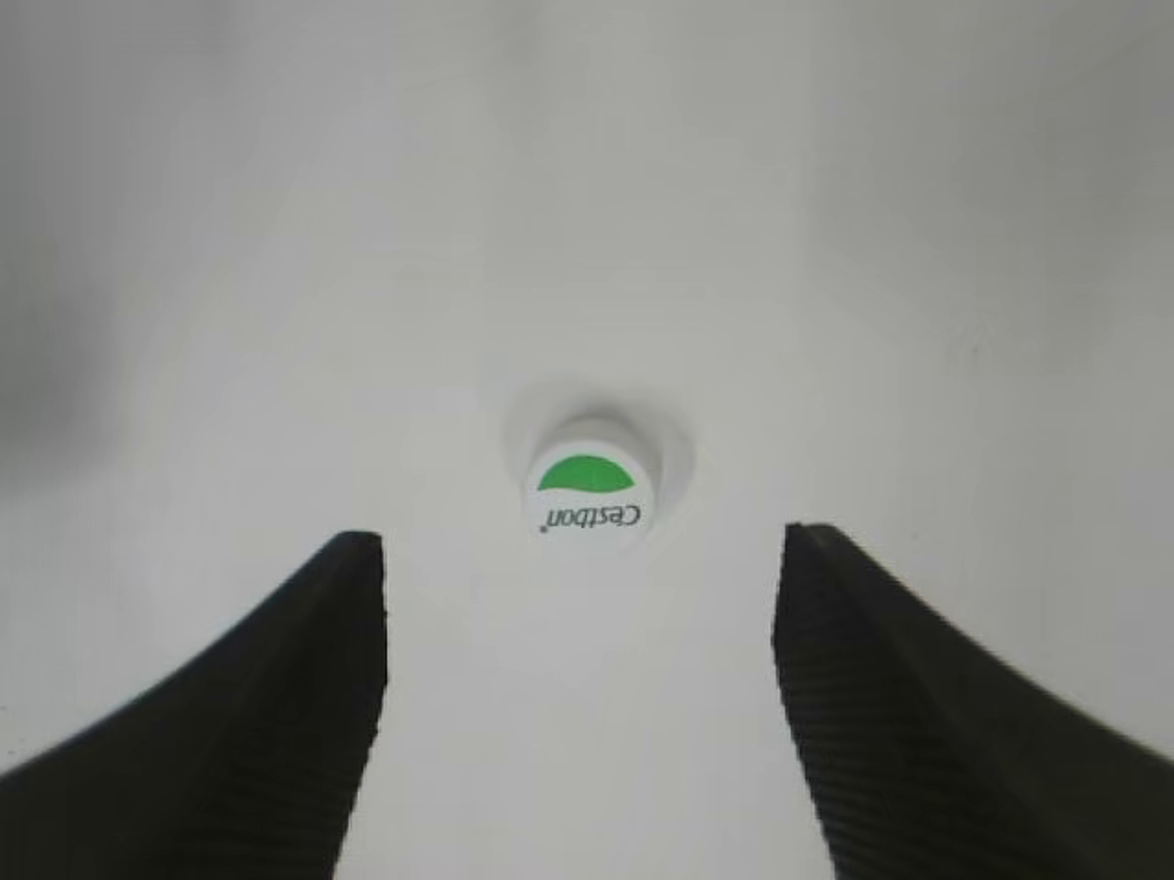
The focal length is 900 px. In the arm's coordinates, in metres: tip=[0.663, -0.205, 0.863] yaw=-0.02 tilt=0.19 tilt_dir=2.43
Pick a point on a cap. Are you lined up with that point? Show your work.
Cap: at (591, 492)
Going straight down, the gripper lands at: (622, 437)
Offset right in the picture: about -0.006 m
Offset up in the picture: about -0.011 m
Picture right, in the arm's axes = (cos(yaw), sin(yaw)) = (cos(-0.02), sin(-0.02)) = (1.000, -0.020)
Picture up, in the arm's axes = (-sin(yaw), cos(yaw)) = (0.020, 1.000)
Move = offset right * picture right + offset up * picture up = -0.006 * (1.000, -0.020) + (-0.011) * (0.020, 1.000) = (-0.006, -0.011) m
Goal = tip + move = (0.663, -0.205) + (-0.006, -0.011) = (0.657, -0.216) m
Distance to move = sqrt((-0.006)^2 + (-0.011)^2) = 0.013 m
Lined up (within 0.02 m)? 0.013 < 0.02, so yes
